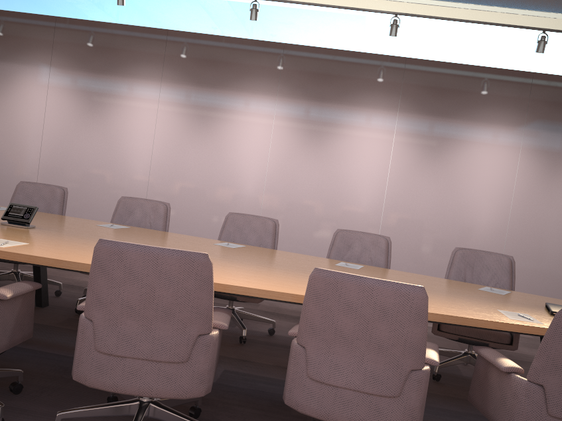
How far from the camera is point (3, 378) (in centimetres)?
319

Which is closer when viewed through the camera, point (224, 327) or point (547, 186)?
point (224, 327)

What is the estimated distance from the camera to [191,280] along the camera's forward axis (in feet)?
7.79

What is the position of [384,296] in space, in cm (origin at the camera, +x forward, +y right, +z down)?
(230, 41, 34)

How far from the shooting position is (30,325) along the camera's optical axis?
2.89 meters

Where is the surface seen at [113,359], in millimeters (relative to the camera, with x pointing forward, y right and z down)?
(2404, -688, 612)

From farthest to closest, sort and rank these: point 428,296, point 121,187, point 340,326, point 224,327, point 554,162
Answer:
1. point 121,187
2. point 554,162
3. point 428,296
4. point 224,327
5. point 340,326

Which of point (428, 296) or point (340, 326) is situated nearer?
point (340, 326)

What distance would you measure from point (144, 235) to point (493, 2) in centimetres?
273

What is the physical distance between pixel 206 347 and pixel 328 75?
563 centimetres

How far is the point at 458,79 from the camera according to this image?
7.35 m

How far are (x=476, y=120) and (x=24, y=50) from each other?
6.03 metres

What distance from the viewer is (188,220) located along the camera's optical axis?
781 cm

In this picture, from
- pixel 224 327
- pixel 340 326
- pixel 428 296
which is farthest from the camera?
pixel 428 296

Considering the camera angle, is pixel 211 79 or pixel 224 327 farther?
pixel 211 79

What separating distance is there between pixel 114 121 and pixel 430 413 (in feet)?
19.2

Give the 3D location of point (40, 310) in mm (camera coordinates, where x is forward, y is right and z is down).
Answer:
(4634, -1900, 791)

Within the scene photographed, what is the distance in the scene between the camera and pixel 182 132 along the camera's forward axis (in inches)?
306

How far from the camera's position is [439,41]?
7686 mm

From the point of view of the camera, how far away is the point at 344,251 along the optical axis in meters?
4.86

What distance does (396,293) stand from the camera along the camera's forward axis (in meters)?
2.30

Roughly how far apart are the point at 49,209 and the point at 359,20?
474 cm

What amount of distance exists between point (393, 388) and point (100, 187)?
20.9ft
